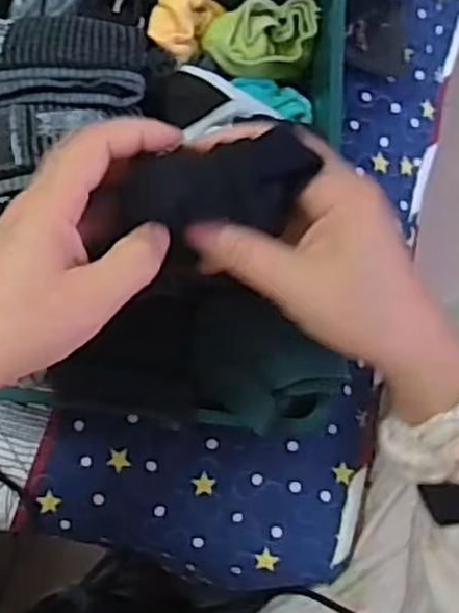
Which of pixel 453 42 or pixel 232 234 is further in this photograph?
pixel 453 42

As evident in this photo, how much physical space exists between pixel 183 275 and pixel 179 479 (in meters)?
0.155

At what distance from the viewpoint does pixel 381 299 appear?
1.075 feet

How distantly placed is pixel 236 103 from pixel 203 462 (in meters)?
0.229

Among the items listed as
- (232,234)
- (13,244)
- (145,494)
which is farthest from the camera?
(145,494)

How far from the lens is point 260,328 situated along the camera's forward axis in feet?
1.301

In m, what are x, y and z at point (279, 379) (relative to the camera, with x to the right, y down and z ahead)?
(0.025, 0.039, 0.397)

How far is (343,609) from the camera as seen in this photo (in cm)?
49.6

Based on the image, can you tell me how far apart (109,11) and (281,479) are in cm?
32.9

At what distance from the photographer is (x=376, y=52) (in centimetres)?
57.0

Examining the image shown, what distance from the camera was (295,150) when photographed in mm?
313

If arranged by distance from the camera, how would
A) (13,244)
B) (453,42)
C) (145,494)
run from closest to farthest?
(13,244) → (145,494) → (453,42)

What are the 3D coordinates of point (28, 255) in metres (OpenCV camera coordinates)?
(-0.080, -0.020, 0.280)

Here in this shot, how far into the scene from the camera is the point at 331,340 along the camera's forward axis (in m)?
0.339

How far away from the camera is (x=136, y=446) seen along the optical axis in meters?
0.479

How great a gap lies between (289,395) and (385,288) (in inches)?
3.92

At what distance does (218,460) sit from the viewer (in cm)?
48.7

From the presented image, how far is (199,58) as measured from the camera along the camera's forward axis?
48.3 cm

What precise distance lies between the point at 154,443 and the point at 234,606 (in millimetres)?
220

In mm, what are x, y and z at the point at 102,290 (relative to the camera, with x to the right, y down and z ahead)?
(-53, -7, 297)

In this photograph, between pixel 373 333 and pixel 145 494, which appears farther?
pixel 145 494

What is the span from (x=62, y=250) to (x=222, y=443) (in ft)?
0.773
